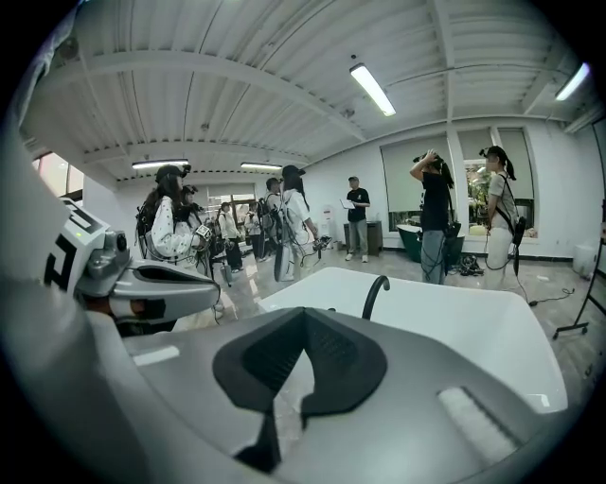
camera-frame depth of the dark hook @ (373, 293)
about 0.34 m

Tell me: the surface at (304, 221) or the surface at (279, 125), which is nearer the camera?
the surface at (304, 221)

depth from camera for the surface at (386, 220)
about 2.99 m

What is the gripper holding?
Nothing that can be seen

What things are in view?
In view are several people wearing head-mounted gear, a white basin-like tub, a dark curved hook shape, ceiling lights, windows and part of a grey gripper.

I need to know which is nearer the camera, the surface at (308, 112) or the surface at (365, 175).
the surface at (308, 112)

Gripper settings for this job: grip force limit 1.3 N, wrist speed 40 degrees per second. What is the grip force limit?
The grip force limit is 1.3 N.

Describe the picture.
A fisheye view over a grey gripper shows a white tub-like surface and a group of people, many with headgear and backpacks, standing in a bright room with a white ceiling.

